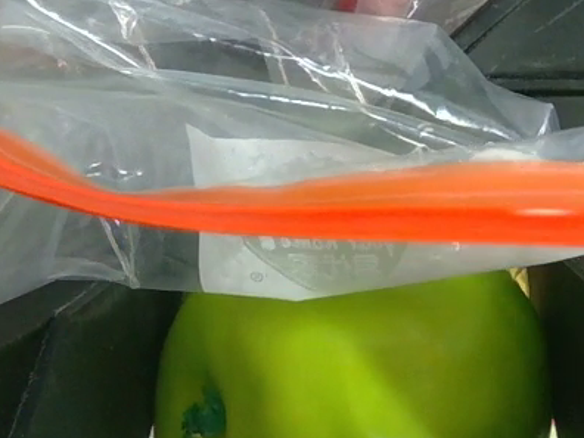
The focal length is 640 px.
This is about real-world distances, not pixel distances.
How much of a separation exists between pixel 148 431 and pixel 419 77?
0.289 feet

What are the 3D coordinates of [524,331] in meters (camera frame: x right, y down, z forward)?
(0.040, 0.019, 0.108)

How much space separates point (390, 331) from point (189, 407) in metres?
0.04

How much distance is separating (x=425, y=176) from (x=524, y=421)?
0.05 m

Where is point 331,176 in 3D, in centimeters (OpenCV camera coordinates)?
(0.6, -0.6, 8.9)

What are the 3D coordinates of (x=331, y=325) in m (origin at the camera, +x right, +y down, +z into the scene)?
(0.006, 0.016, 0.097)

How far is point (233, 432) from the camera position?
0.10 m

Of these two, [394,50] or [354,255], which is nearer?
[354,255]

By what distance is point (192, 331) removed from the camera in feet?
0.36

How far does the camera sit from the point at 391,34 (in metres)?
0.13

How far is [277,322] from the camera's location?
100 millimetres

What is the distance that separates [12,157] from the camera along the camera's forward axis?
0.09 meters

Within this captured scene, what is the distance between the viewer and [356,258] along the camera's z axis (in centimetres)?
9.3

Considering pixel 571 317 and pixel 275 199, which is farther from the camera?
pixel 571 317

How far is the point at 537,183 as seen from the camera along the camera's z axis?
79 mm

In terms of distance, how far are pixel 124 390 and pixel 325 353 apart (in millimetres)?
44

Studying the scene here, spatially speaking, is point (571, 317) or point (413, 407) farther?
point (571, 317)

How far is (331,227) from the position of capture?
83 mm

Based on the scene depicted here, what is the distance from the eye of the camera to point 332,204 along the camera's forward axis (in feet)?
0.28
